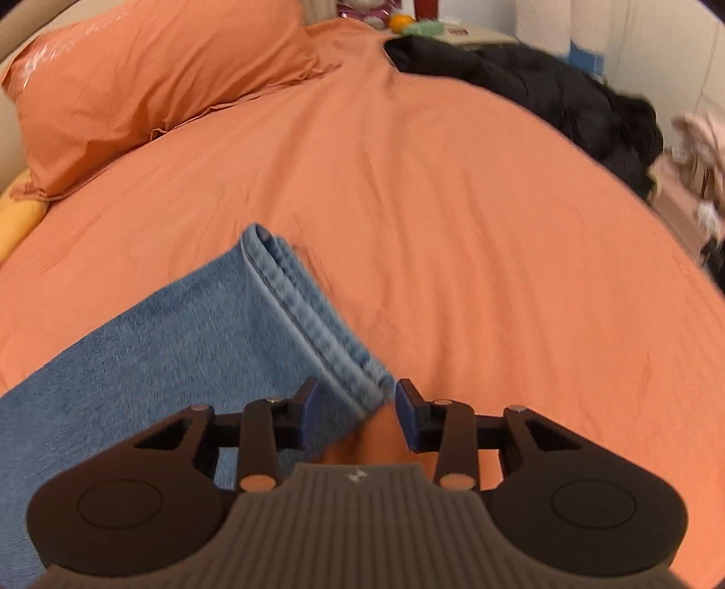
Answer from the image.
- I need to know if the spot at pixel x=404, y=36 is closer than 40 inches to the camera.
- Yes.
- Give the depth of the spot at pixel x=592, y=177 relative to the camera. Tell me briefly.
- The spot at pixel x=592, y=177 sits 11.7 inches from the camera.
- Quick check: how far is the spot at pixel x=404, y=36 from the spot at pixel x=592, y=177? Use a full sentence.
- The distance of the spot at pixel x=404, y=36 from the spot at pixel x=592, y=177 is about 15.3 inches.
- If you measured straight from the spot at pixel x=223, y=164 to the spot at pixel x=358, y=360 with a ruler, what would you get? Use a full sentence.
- Going straight from the spot at pixel x=223, y=164 to the spot at pixel x=358, y=360 covers 11.8 inches.
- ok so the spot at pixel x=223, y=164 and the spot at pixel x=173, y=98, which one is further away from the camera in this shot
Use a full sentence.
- Between the spot at pixel x=223, y=164 and the spot at pixel x=173, y=98, the object deeper in the scene is the spot at pixel x=173, y=98.
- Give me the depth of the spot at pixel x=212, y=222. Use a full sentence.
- The spot at pixel x=212, y=222 lies at roughly 11.5 inches from the camera.
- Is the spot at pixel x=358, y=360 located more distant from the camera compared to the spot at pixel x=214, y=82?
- No.
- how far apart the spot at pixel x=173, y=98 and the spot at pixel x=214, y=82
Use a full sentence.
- The real-world distance between the spot at pixel x=173, y=98 and the spot at pixel x=214, y=82 is approximately 2.8 inches.
